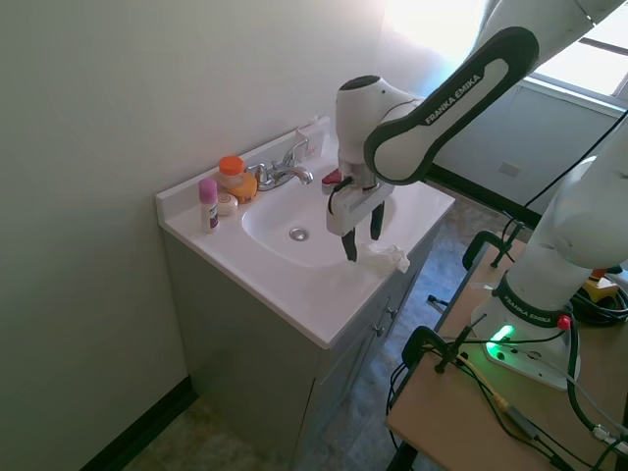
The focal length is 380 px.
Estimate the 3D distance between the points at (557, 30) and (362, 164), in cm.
32.2
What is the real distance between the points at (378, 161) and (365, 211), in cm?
20.0
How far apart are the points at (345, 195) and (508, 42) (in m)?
0.33
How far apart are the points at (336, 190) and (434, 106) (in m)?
0.23
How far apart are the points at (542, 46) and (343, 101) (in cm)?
27.7
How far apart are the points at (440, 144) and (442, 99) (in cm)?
6.0
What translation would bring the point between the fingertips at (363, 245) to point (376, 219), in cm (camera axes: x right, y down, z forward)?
2.6, -5.7, -1.0
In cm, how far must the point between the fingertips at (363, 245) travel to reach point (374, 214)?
7.2
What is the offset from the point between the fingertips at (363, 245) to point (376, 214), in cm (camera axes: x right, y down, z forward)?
2.5, -6.7, -1.7
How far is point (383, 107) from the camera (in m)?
0.62
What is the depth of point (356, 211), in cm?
72.3
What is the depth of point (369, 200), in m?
0.75
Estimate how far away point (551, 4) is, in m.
0.44
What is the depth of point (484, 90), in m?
0.48
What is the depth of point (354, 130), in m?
0.63
